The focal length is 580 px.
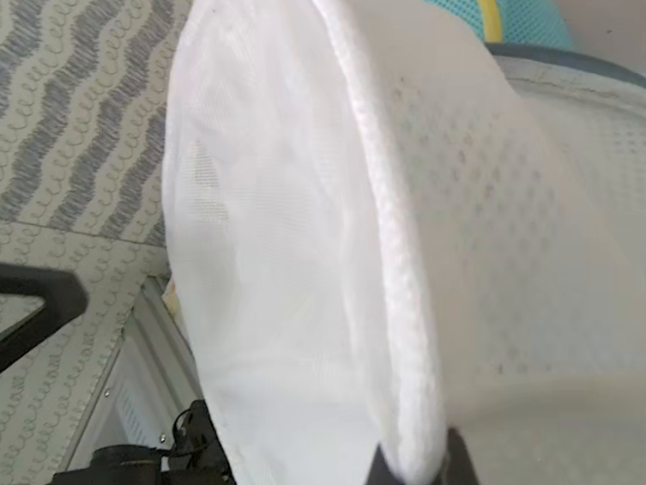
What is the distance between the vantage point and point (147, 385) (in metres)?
0.746

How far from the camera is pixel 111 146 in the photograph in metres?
0.704

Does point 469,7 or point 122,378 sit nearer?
point 469,7

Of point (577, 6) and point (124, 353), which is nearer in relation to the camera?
point (577, 6)

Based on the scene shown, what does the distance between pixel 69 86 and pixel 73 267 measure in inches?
8.14

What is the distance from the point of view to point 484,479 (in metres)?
0.093

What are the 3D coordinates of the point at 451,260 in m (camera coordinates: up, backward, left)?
(-0.002, -0.092, -0.021)

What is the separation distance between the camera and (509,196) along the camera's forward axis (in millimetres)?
102

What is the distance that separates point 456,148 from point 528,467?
5.0 centimetres

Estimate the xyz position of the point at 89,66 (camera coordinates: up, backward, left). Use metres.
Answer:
(0.183, -0.651, 0.248)

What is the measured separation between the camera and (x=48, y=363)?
2.605ft

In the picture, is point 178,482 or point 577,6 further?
point 178,482

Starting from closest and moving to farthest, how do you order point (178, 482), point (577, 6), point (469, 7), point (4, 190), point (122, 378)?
1. point (469, 7)
2. point (577, 6)
3. point (178, 482)
4. point (4, 190)
5. point (122, 378)

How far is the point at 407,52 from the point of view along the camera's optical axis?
0.337 ft

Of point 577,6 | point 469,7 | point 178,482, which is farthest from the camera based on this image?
point 178,482

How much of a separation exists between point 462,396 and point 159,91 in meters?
0.674

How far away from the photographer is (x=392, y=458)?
0.282ft

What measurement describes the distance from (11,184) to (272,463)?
58.7 centimetres

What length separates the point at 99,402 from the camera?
83.1 centimetres

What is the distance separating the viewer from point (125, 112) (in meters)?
0.692

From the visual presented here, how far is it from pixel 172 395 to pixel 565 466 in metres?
0.640

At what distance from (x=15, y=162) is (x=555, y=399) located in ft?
2.217

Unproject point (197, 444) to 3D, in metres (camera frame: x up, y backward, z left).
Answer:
(-0.171, -0.612, 0.111)
